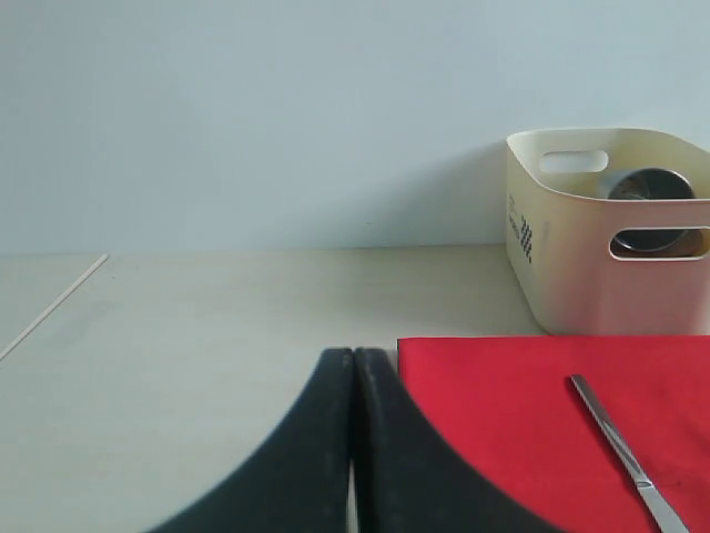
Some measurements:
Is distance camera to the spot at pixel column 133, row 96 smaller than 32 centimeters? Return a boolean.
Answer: false
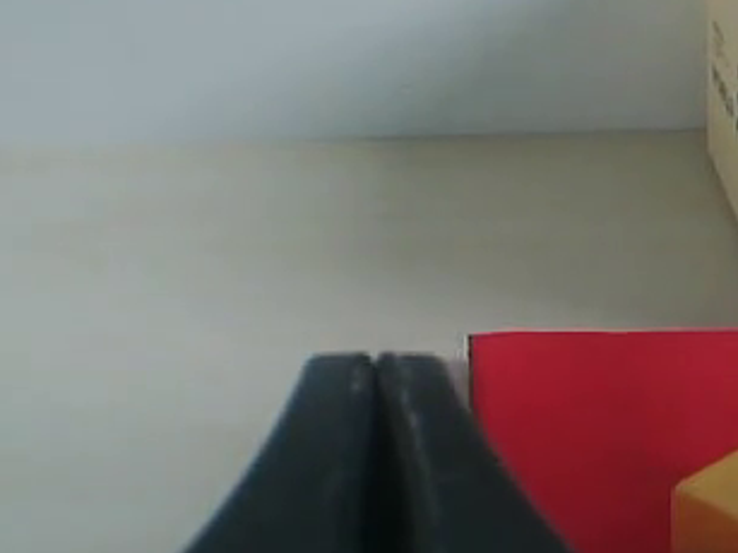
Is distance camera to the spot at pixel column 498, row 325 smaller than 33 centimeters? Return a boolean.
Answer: false
